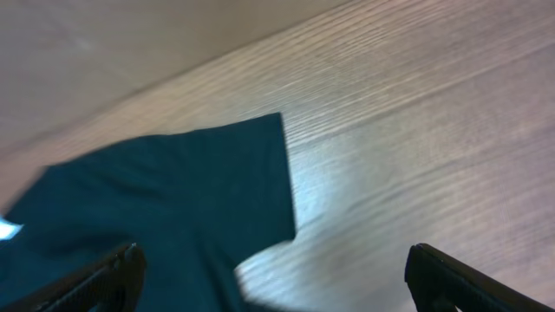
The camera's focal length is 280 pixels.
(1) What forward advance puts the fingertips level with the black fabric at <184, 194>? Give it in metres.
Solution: Looks like 0.234 m.
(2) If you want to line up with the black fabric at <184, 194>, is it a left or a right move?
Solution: I'd say left.
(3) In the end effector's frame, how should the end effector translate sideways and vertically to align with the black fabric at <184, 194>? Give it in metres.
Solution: It's 0.118 m left and 0.125 m down in the gripper's frame.
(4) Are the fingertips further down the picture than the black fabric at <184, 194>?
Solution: Yes.
